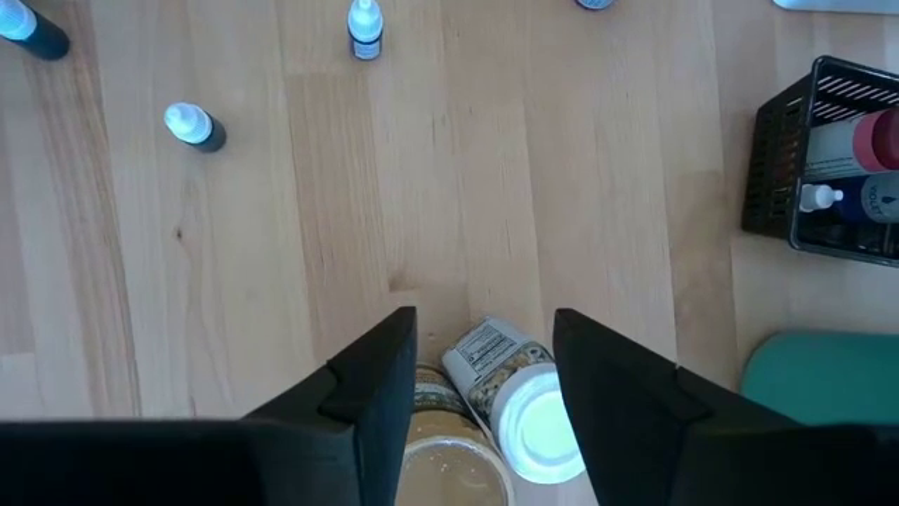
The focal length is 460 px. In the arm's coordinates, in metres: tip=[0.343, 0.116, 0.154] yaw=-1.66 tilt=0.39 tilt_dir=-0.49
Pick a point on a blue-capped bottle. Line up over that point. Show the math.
Blue-capped bottle: at (363, 20)
Spot straight below the gripper: (421, 280)
Gap right in the image ≈ -0.034 m
Gap up in the image ≈ 0.133 m
Image right, in the arm's axes = (cos(yaw), sin(yaw)) = (cos(-1.66), sin(-1.66)) = (-0.089, -0.996)
Image up, in the arm's axes = (-sin(yaw), cos(yaw)) = (0.996, -0.089)
Move = gap right × image right + gap up × image up = -0.034 × (-0.089, -0.996) + 0.133 × (0.996, -0.089) = (0.135, 0.022) m
Target = tip + move = (0.343, 0.116) + (0.135, 0.022) = (0.478, 0.138) m
Distance to move = √(0.135² + 0.022²) = 0.137 m
Already lined up (within 0.02 m)? 0.137 ≥ 0.02, so no
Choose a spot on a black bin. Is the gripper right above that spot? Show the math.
Black bin: at (847, 90)
Spot straight below the gripper: (421, 280)
Gap right in the image ≈ 0.262 m
Gap up in the image ≈ 0.118 m
Image right, in the arm's axes = (cos(yaw), sin(yaw)) = (cos(-1.66), sin(-1.66)) = (-0.089, -0.996)
Image up, in the arm's axes = (-sin(yaw), cos(yaw)) = (0.996, -0.089)
Move = gap right × image right + gap up × image up = 0.262 × (-0.089, -0.996) + 0.118 × (0.996, -0.089) = (0.094, -0.271) m
Target = tip + move = (0.343, 0.116) + (0.094, -0.271) = (0.437, -0.155) m
Distance to move = √(0.094² + (-0.271)²) = 0.287 m
Lined up (within 0.02 m)? 0.287 ≥ 0.02, so no
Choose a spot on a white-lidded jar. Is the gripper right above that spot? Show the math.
White-lidded jar: at (497, 363)
Spot straight below the gripper: (421, 280)
Gap right in the image ≈ 0.028 m
Gap up in the image ≈ -0.034 m
Image right, in the arm's axes = (cos(yaw), sin(yaw)) = (cos(-1.66), sin(-1.66)) = (-0.089, -0.996)
Image up, in the arm's axes = (-sin(yaw), cos(yaw)) = (0.996, -0.089)
Move = gap right × image right + gap up × image up = 0.028 × (-0.089, -0.996) + (-0.034) × (0.996, -0.089) = (-0.036, -0.025) m
Target = tip + move = (0.343, 0.116) + (-0.036, -0.025) = (0.307, 0.091) m
Distance to move = √((-0.036)² + (-0.025)²) = 0.044 m
Lined up (within 0.02 m)? 0.044 ≥ 0.02, so no
